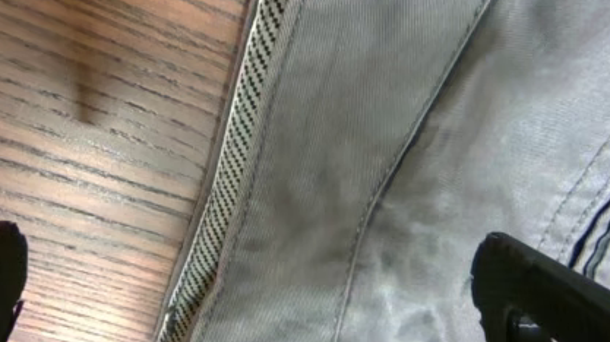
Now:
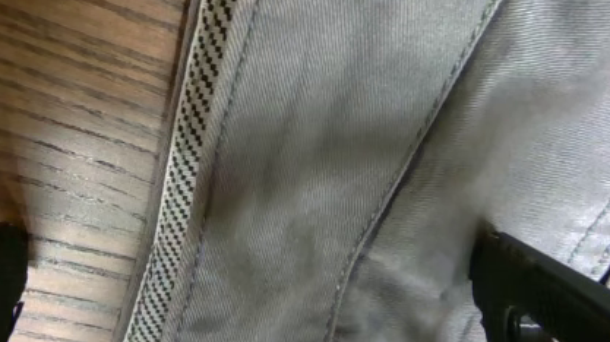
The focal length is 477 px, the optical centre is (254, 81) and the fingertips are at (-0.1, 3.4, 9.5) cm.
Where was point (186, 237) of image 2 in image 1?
[243, 174]
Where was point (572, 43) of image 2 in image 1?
[544, 36]
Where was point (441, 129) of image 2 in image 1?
[442, 101]
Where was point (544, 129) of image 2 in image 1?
[529, 107]
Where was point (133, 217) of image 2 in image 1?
[197, 166]
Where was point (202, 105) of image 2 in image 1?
[257, 77]
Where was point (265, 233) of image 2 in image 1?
[302, 177]
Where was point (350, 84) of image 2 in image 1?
[370, 62]
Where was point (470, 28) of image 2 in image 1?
[465, 23]
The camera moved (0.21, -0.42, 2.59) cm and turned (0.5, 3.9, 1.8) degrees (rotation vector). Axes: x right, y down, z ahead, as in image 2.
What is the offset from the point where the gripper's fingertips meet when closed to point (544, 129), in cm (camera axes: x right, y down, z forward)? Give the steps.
Same point in image 1: (529, 107)
Lens distortion: small
Without the rotation = (529, 107) rotated by (-0.5, -3.9, -1.8) degrees = (488, 102)
Disparity in x = 488 - 544 = -56 px
Pixels from centre = 488 - 254 = 234 px
Depth = (focal length · move right - pixels from centre · move ahead) / disparity = (477 · 0.21 - 234 · 2.59) / (-56) = (100.17 - 606.06) / (-56) = -505.89 / (-56) = 9.0 cm
Right of the camera = (x - centre x) · depth / focal length = (544 - 254) · 9.0 / 477 = 5.5 cm
Down from the camera = (y - centre y) · depth / focal length = (129 - 81) · 9.0 / 477 = 0.9 cm
From the fingertips = (right, down, depth) - fingertips = (5.5, 0.9, 9.0) - (-0.1, 3.4, 9.5) = (5.6, -2.5, -0.5) cm
Between the fingers? no
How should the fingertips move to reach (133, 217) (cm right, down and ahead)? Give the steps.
Same point in image 1: (197, 166)
Lens distortion: small
Without the rotation = (197, 166) rotated by (-0.5, -3.9, -1.8) degrees = (166, 173)
Disparity in y = 173 - 217 = -44 px
Pixels from centre = 173 - 81 = 92 px
Depth = (focal length · move down - pixels from centre · move ahead) / disparity = (477 · (-0.42) - 92 · 2.59) / (-44) = (-200.34 - 238.28) / (-44) = -438.62 / (-44) = 10.0 cm
Right of the camera = (x - centre x) · depth / focal length = (133 - 254) · 10.0 / 477 = -2.5 cm
Down from the camera = (y - centre y) · depth / focal length = (217 - 81) · 10.0 / 477 = 2.9 cm
From the fingertips = (right, down, depth) - fingertips = (-2.5, 2.9, 10.0) - (-0.1, 3.4, 9.5) = (-2.4, -0.5, 0.5) cm
Between the fingers? maybe
